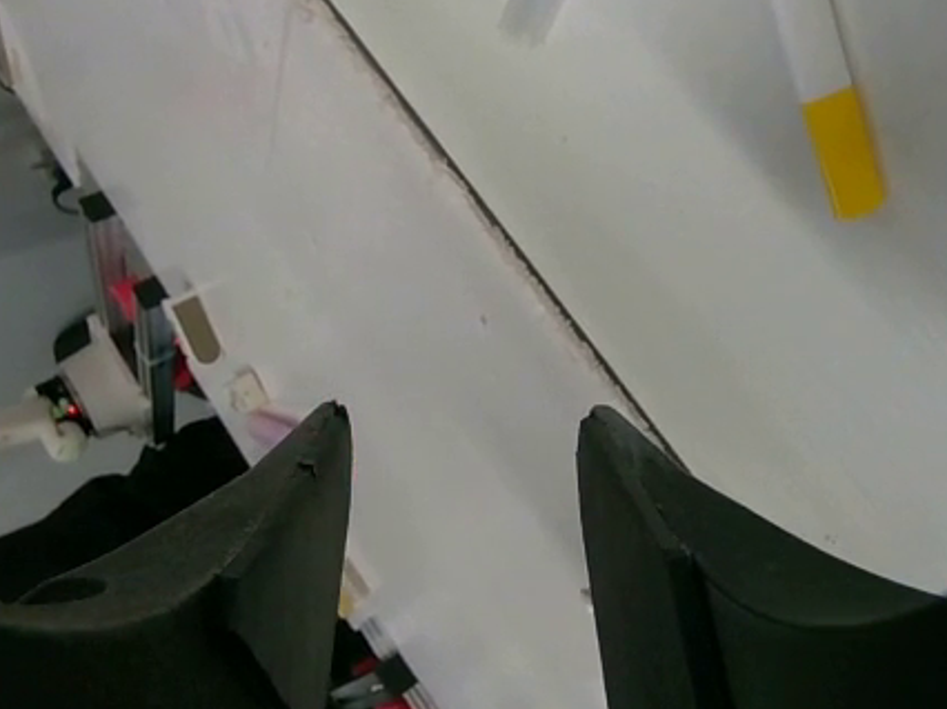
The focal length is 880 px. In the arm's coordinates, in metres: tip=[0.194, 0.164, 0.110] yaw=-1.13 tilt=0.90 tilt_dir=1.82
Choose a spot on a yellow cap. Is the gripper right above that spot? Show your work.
Yellow cap: pixel (836, 123)
Going straight down, the gripper lands at: (854, 180)
Offset right in the image: about -0.009 m
Offset up in the image: about 0.011 m
Image right, in the arm's axes = (cos(yaw), sin(yaw)) = (cos(-1.13), sin(-1.13)) = (0.427, -0.904)
Image up, in the arm's axes = (-sin(yaw), cos(yaw)) = (0.904, 0.427)
Move = offset right * image right + offset up * image up = -0.009 * (0.427, -0.904) + 0.011 * (0.904, 0.427) = (0.006, 0.013) m
Goal = tip + move = (0.194, 0.164) + (0.006, 0.013) = (0.200, 0.177) m
Length of the move = sqrt(0.006^2 + 0.013^2) = 0.014 m
Lined up (within 0.02 m)? 0.014 < 0.02, so yes
